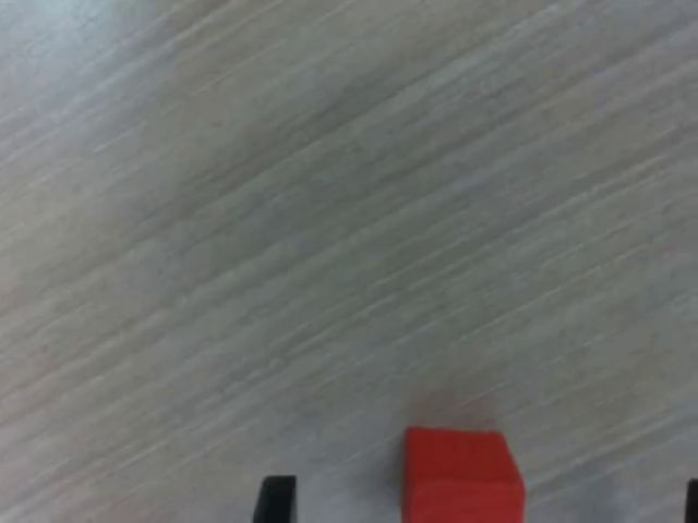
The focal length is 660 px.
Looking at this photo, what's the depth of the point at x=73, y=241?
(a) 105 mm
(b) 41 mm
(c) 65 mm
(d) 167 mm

(d) 167 mm

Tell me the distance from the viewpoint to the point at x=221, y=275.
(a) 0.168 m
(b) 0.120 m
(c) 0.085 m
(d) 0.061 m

(a) 0.168 m

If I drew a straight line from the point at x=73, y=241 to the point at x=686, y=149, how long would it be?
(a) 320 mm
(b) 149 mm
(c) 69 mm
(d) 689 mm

(b) 149 mm

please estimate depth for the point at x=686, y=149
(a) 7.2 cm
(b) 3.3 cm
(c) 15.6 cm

(c) 15.6 cm

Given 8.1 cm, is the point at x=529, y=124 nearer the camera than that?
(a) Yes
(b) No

(b) No

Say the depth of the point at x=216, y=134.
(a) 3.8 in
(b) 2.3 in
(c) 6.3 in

(c) 6.3 in

